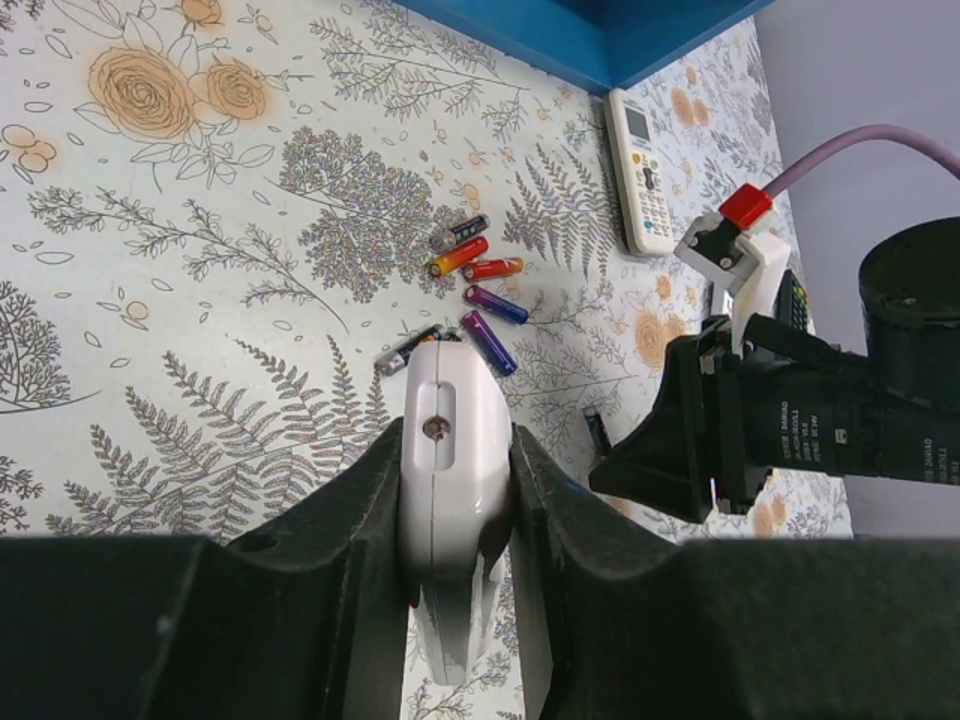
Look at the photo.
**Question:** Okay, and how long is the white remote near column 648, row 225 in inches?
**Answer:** approximately 5.2 inches

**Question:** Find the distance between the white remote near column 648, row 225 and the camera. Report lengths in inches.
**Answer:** approximately 17.4 inches

